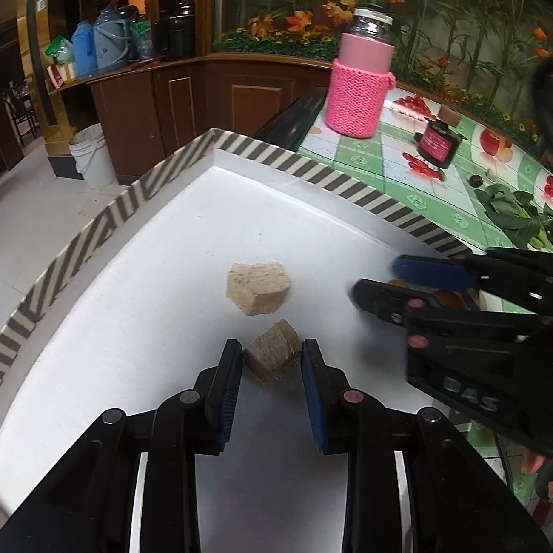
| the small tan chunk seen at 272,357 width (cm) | 2.7 |
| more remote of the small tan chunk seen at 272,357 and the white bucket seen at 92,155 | white bucket |
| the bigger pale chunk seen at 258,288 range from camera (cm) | 12.8 |
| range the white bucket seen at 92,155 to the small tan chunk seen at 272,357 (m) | 1.682 |
